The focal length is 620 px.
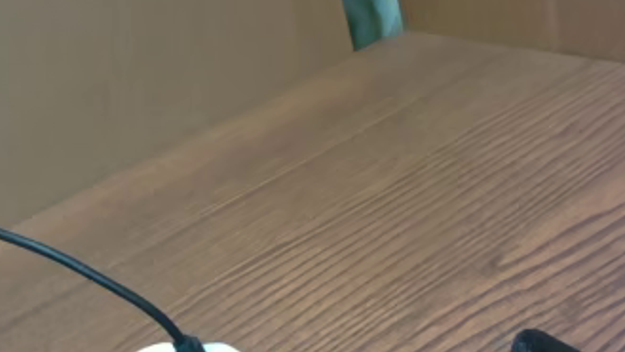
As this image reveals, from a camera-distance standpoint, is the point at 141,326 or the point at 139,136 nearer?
the point at 141,326

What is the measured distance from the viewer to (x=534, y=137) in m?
0.499

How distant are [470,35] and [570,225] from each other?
346 millimetres

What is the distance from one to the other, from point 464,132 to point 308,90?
214 mm

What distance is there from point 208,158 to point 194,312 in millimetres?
224

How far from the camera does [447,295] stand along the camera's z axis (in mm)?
376

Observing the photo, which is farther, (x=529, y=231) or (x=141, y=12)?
(x=141, y=12)

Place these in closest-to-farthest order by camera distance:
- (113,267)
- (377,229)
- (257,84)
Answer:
1. (377,229)
2. (113,267)
3. (257,84)

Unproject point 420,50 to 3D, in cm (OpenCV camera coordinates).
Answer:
(11.8, -14.1, 71.2)

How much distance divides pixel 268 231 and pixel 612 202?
0.226 metres

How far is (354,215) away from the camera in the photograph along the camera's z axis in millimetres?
467

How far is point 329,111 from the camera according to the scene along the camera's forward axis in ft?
2.079

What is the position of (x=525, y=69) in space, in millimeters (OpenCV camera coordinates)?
(193, -100, 602)

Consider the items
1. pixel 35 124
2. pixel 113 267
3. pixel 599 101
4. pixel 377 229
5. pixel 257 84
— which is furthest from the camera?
pixel 257 84

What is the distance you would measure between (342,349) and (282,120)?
0.328m

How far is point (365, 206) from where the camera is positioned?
473 millimetres

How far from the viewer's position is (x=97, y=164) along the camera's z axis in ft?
2.033

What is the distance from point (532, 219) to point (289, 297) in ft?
0.527

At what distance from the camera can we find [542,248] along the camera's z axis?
39.3 cm

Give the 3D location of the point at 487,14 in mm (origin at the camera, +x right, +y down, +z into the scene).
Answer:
(177, -168, 664)

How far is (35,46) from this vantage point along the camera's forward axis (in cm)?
55.2

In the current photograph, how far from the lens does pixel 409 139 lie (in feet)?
1.779

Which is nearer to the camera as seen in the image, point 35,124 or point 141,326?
point 141,326
